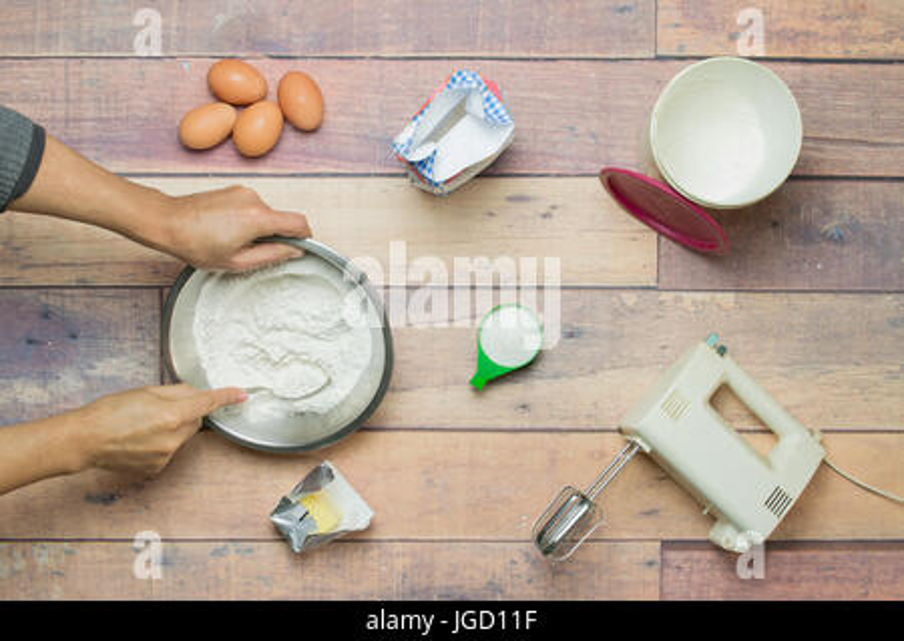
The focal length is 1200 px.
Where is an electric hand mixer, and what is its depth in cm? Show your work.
Pixel: (700, 457)
Endpoints: (537, 521), (818, 433)
Apparent span = √((818 − 537)² + (521 − 433)²) = 294 px
Physical span ≈ 28.0 cm
Depth = focal length × physical span / apparent span = 1200 × 28.0 / 294 = 114.3 cm
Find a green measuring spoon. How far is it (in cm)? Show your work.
Pixel: (507, 342)
Endpoints: (477, 388), (527, 308)
Apparent span = √((527 − 477)² + (388 − 308)²) = 94 px
Physical span ≈ 9.2 cm
Depth = focal length × physical span / apparent span = 1200 × 9.2 / 94 = 117.4 cm
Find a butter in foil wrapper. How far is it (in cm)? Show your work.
Pixel: (320, 509)
Endpoints: (278, 527), (358, 495)
Apparent span = √((358 − 278)² + (527 − 495)²) = 86 px
Physical span ≈ 8.4 cm
Depth = focal length × physical span / apparent span = 1200 × 8.4 / 86 = 117.2 cm
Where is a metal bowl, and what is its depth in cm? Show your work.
Pixel: (290, 424)
Endpoints: (163, 336), (384, 388)
Apparent span = √((384 − 163)² + (388 − 336)²) = 227 px
Physical span ≈ 21.6 cm
Depth = focal length × physical span / apparent span = 1200 × 21.6 / 227 = 114.2 cm
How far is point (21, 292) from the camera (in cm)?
117.9
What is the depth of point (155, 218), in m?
1.072
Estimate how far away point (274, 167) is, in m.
1.175
